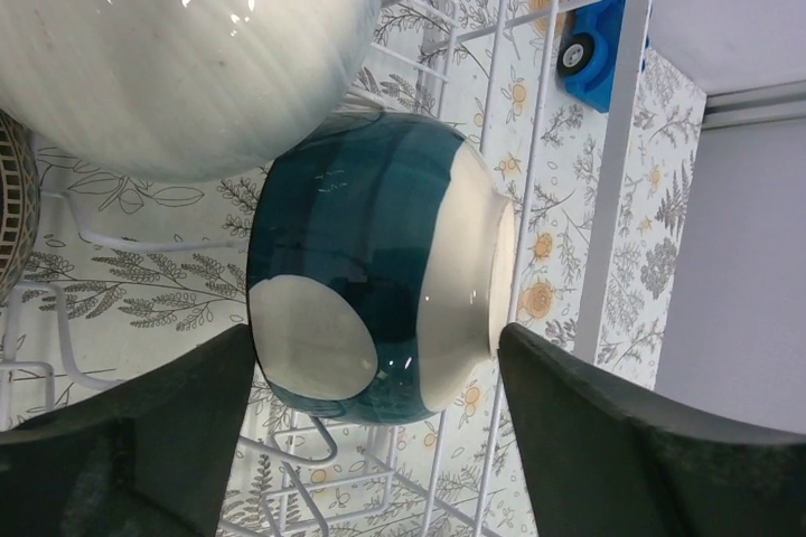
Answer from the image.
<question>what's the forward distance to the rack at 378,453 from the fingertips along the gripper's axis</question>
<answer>1.9 cm.</answer>
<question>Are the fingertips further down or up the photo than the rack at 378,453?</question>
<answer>Up.</answer>
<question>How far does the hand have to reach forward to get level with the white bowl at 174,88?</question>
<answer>1.6 cm.</answer>
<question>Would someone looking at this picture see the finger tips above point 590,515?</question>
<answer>Yes.</answer>
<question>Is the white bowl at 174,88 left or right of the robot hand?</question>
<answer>Left.</answer>
